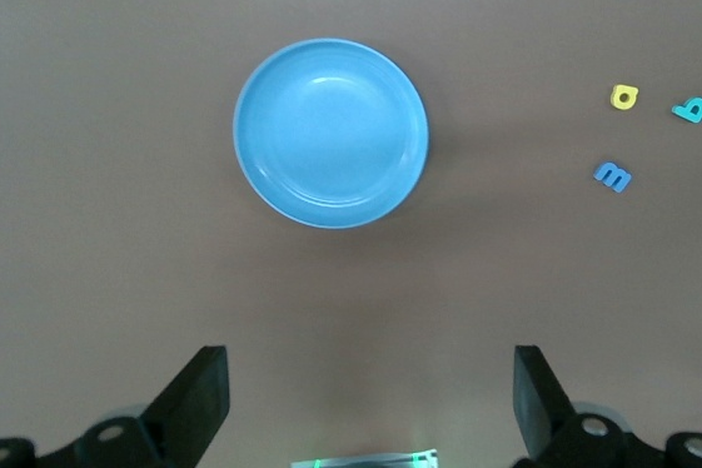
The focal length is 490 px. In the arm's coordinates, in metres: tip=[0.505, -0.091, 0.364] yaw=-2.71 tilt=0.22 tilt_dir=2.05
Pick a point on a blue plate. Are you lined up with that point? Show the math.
Blue plate: at (332, 133)
Spot straight below the gripper: (389, 128)
Gap right in the picture ≈ -0.060 m
Gap up in the picture ≈ -0.004 m
Picture right, in the arm's axes = (cos(yaw), sin(yaw)) = (cos(-2.71), sin(-2.71)) = (-0.908, -0.418)
Picture up, in the arm's axes = (-sin(yaw), cos(yaw)) = (0.418, -0.908)
Move = gap right · picture right + gap up · picture up = -0.060 · (-0.908, -0.418) + (-0.004) · (0.418, -0.908) = (0.053, 0.029) m
New position = tip + move = (0.505, -0.091) + (0.053, 0.029) = (0.558, -0.062) m
Distance to move = √(0.053² + 0.029²) = 0.060 m
Lined up (within 0.02 m)? 0.060 ≥ 0.02, so no
